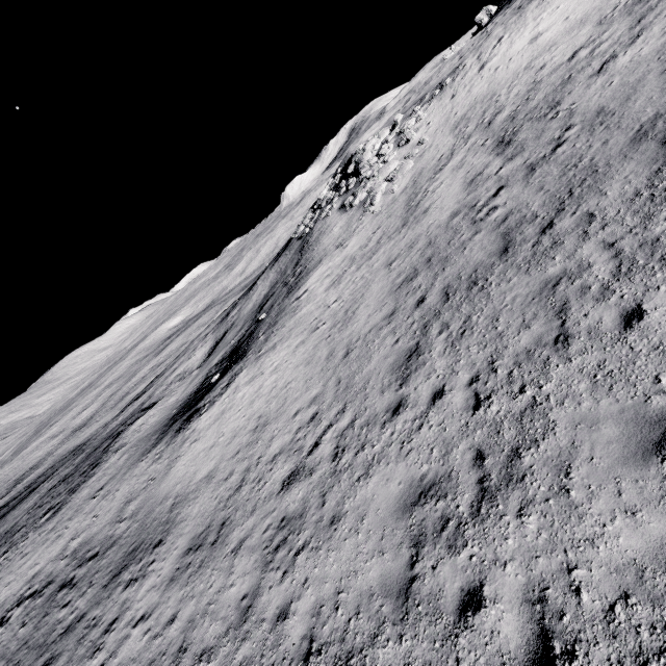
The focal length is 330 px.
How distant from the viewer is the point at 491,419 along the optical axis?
695 centimetres

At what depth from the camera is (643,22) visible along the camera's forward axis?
1277 centimetres

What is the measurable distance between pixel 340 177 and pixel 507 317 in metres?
25.8

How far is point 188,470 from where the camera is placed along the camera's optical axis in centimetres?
1423

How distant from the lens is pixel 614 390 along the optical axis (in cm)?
578

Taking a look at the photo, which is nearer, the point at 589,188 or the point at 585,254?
the point at 585,254

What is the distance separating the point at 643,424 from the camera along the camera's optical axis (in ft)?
17.0

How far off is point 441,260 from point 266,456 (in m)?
9.36

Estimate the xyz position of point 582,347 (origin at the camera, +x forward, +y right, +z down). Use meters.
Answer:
(6.66, 4.98, 0.28)

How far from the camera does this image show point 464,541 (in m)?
5.73

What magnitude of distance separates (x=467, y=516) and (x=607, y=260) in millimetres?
6408

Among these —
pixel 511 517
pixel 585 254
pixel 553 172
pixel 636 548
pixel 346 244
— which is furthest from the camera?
pixel 346 244

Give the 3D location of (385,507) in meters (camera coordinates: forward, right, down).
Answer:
(7.18, 1.13, 3.76)

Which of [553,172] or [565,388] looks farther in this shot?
[553,172]

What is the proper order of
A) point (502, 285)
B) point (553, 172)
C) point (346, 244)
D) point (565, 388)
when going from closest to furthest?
point (565, 388) → point (502, 285) → point (553, 172) → point (346, 244)

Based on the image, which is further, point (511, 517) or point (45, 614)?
point (45, 614)

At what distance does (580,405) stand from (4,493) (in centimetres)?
11234

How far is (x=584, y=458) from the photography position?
540cm

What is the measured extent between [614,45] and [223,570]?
907 inches

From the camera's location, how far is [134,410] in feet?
124

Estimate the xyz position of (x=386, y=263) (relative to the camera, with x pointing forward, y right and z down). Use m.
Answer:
(15.22, 2.45, -3.16)

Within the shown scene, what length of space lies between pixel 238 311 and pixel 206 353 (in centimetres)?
526

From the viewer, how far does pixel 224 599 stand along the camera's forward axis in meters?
8.24
